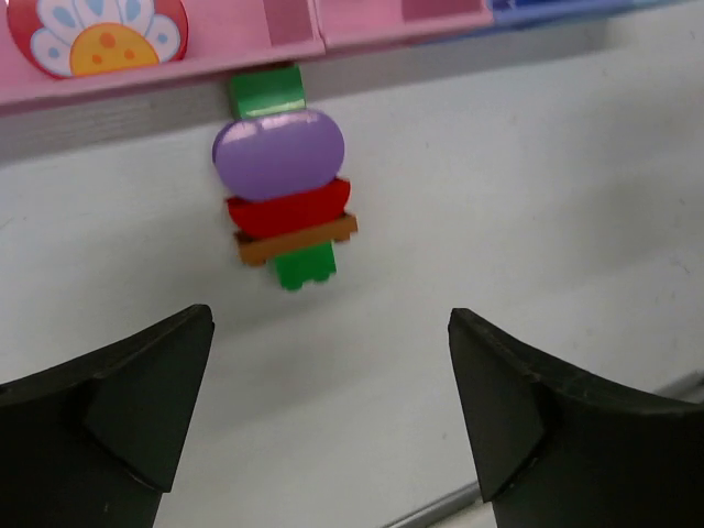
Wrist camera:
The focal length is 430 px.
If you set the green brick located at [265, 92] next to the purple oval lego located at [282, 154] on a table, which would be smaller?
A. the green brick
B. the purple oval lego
A. the green brick
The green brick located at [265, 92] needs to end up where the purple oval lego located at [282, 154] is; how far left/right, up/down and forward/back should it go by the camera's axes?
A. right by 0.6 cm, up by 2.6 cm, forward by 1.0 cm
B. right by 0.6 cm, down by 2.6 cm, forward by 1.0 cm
B. right by 0.6 cm, down by 2.6 cm, forward by 1.0 cm
